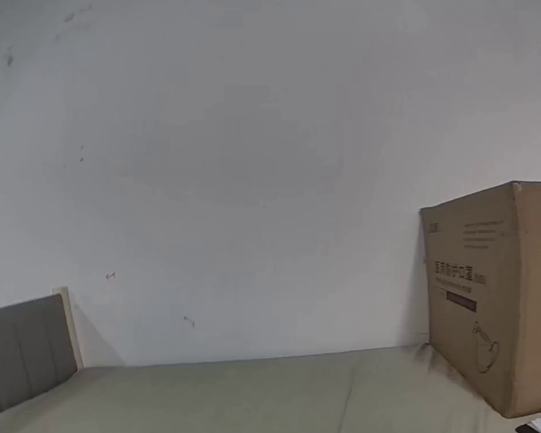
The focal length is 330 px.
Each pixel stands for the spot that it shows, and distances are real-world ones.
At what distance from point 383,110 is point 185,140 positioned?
2.508ft

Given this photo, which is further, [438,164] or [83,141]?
[83,141]

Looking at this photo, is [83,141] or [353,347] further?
[83,141]

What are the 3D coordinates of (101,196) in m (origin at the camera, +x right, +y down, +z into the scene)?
(-0.718, -0.118, 1.293)

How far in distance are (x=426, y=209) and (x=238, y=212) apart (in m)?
0.680

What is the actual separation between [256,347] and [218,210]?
54.0cm

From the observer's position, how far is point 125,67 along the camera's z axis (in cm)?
134.1

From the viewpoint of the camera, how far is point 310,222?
1187mm

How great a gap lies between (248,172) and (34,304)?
0.996 metres

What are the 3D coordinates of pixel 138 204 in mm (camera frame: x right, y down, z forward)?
(-530, -67, 1270)

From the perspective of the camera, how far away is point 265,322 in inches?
46.01

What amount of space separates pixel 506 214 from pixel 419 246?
1.883 ft

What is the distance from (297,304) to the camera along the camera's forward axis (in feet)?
3.815

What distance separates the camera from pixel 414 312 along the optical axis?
111.3 centimetres

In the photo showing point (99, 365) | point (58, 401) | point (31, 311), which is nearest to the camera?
point (58, 401)

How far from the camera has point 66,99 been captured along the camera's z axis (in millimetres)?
1367

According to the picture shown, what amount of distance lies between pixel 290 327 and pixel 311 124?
76.3 centimetres

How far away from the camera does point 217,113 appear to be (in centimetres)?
126.5

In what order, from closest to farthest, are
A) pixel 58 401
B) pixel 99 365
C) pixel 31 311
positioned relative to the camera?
1. pixel 58 401
2. pixel 31 311
3. pixel 99 365

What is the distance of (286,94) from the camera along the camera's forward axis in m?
1.239

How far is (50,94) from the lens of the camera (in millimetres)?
1385

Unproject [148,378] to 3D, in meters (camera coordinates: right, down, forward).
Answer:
(-0.438, 0.565, 1.003)
